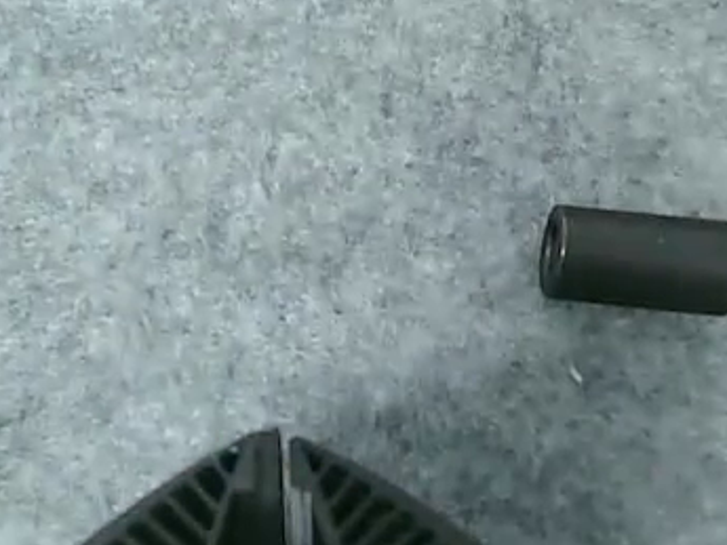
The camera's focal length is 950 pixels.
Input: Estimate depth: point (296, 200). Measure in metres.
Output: Around 0.19 metres.
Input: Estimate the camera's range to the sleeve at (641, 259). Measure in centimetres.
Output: 17 centimetres, roughly.
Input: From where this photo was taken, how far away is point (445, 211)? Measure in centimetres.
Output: Around 19 centimetres.
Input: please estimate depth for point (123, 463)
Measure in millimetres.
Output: I'd say 170 millimetres.
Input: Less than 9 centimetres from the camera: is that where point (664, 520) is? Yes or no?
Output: no
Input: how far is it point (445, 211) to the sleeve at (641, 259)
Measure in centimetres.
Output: approx 4 centimetres
